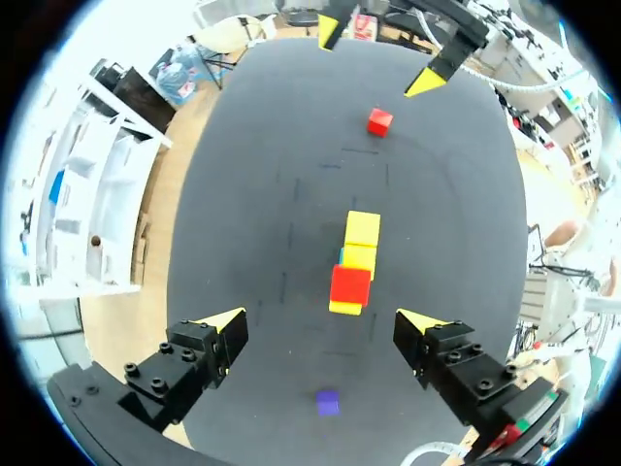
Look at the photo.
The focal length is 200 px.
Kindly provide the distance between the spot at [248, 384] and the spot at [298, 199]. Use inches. My estimate is 12.3in.
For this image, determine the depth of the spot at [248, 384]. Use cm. Around 25.8cm.
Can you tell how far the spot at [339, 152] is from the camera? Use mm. 293mm, roughly.
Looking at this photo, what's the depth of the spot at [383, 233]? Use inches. Looks like 10.9in.
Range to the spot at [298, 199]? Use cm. 28.8cm, roughly.
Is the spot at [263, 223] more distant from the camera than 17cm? yes
